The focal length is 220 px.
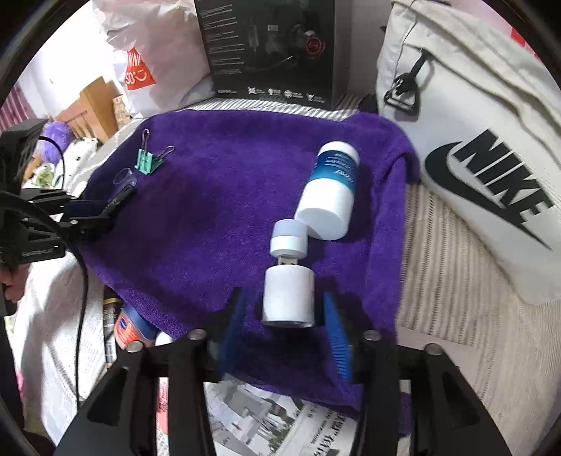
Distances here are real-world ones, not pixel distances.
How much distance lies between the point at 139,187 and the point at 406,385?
1.005 ft

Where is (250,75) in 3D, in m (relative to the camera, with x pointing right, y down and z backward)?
(-0.052, -0.248, -0.257)

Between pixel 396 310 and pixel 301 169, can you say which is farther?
pixel 301 169

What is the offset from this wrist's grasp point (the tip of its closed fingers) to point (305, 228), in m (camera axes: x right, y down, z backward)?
(0.012, -0.043, -0.010)

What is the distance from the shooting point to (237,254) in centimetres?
15.3

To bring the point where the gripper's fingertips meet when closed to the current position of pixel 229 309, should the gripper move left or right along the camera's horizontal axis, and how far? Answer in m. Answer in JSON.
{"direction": "left", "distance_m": 0.027}

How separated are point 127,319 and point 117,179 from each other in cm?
19.8

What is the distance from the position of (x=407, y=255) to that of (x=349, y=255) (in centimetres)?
5.1

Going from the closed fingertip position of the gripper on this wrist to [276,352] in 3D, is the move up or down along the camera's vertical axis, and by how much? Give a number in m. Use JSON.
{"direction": "down", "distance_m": 0.032}

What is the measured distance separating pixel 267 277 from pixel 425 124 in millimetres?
175

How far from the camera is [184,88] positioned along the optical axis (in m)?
0.28

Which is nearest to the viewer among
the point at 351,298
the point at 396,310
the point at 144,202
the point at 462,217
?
the point at 396,310

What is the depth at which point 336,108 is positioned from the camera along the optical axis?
0.27 metres

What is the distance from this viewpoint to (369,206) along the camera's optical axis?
0.16 m

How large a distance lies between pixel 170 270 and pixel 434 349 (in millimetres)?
173

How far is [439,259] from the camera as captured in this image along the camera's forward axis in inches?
5.67

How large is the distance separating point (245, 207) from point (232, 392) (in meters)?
0.14

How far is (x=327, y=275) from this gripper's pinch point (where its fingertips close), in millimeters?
32

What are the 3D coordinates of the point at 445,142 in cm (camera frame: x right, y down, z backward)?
(13.1, -7.8, -12.7)

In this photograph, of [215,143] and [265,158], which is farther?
[215,143]

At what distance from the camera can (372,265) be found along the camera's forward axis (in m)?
0.12

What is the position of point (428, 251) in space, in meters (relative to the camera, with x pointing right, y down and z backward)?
(0.118, 0.011, -0.149)

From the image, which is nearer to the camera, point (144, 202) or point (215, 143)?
point (144, 202)

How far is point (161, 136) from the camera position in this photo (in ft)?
0.78

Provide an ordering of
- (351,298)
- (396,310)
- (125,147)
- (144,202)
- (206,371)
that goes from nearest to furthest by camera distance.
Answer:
(206,371), (396,310), (351,298), (144,202), (125,147)

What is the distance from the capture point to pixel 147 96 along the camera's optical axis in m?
0.26

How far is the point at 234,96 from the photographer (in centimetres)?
30.3
